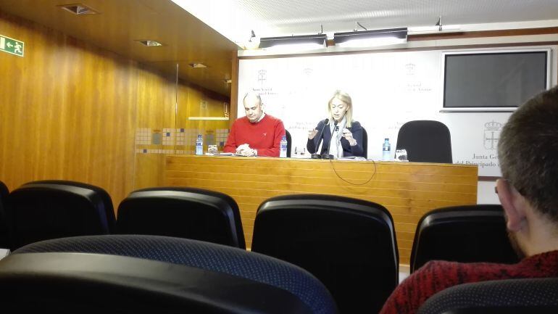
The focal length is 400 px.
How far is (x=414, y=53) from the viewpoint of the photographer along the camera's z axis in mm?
5020

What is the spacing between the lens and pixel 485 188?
4867mm

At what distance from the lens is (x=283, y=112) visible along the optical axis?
552 cm

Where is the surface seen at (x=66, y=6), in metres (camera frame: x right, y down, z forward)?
(-2.17, -1.53, 4.07)

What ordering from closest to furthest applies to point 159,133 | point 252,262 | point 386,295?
point 252,262
point 386,295
point 159,133

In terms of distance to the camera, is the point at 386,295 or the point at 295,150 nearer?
the point at 386,295

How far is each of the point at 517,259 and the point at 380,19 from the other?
4519 millimetres

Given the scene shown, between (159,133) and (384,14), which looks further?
(159,133)

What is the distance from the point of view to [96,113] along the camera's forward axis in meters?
5.59

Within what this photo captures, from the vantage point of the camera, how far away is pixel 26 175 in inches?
180

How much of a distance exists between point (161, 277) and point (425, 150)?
370 cm

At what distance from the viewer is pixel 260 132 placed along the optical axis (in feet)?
13.0

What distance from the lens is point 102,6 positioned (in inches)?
161

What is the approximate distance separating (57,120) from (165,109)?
2344mm

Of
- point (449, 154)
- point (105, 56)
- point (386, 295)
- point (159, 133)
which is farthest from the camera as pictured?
point (159, 133)

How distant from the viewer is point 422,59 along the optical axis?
4.99 meters

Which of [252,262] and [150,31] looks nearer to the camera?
[252,262]

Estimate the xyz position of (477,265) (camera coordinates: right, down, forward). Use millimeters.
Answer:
(241, 132, 485)

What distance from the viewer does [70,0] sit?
390 centimetres

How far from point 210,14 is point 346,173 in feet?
9.84

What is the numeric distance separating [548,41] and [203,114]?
18.7 feet

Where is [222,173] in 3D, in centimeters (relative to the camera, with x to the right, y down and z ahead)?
(-43, 13, 303)

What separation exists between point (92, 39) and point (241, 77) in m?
2.02
